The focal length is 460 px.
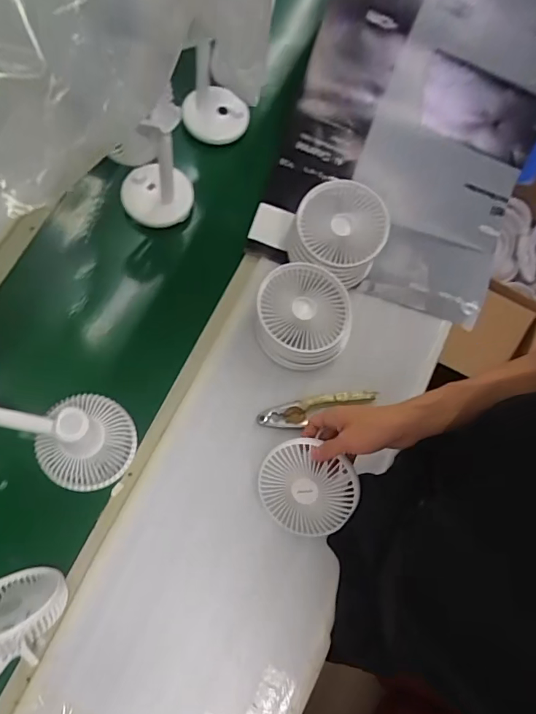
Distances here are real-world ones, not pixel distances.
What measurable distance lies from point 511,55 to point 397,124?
8.09 inches

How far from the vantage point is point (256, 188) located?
853mm

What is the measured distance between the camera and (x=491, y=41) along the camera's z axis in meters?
0.830

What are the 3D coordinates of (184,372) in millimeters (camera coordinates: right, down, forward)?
(-127, 35, 680)

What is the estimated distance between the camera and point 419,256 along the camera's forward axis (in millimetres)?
820

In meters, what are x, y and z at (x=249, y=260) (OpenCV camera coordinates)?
(-0.036, -0.134, 0.770)

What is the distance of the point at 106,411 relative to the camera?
1.986 ft

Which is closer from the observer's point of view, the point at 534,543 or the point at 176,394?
the point at 534,543

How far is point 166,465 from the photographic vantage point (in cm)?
61.9

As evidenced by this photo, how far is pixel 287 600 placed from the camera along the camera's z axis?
0.578 meters

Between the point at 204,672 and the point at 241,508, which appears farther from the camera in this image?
the point at 241,508

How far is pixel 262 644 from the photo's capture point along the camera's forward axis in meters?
0.540

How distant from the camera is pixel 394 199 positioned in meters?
0.817

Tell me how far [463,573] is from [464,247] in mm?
569

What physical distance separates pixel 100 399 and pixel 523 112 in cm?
80.1

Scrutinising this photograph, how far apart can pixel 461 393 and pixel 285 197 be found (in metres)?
0.515

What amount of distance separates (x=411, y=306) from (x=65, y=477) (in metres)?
0.585

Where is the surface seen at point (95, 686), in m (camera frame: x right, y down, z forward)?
(-0.216, 0.414, 0.477)

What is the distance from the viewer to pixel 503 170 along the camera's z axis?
87.4cm

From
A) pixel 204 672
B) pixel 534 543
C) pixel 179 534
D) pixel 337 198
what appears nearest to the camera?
pixel 534 543

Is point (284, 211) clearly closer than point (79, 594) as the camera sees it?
No

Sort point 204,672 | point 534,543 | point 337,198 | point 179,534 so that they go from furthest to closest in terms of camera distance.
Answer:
point 337,198 > point 179,534 > point 204,672 > point 534,543

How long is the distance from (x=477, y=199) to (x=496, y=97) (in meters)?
0.141
